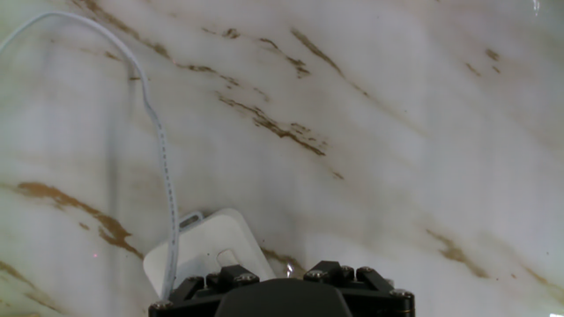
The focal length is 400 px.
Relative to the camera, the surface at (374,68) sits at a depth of 286 millimeters.
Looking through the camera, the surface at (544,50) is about 280 millimeters away.
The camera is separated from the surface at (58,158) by 303 millimeters.
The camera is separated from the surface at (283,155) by 295 millimeters.
